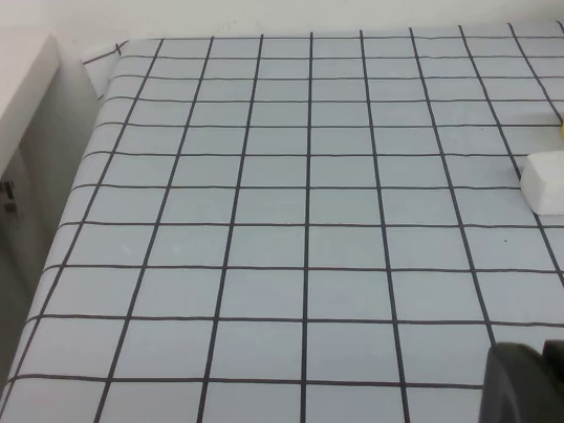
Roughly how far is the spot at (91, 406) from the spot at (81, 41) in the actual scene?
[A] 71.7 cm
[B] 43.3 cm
[B]
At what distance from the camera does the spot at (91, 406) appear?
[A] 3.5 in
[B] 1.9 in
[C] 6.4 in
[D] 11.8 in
[D]
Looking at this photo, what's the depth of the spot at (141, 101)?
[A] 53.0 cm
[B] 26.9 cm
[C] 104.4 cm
[A]
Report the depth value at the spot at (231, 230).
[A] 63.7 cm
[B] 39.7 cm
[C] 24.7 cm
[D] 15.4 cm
[B]
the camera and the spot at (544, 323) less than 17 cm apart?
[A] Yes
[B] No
[B]
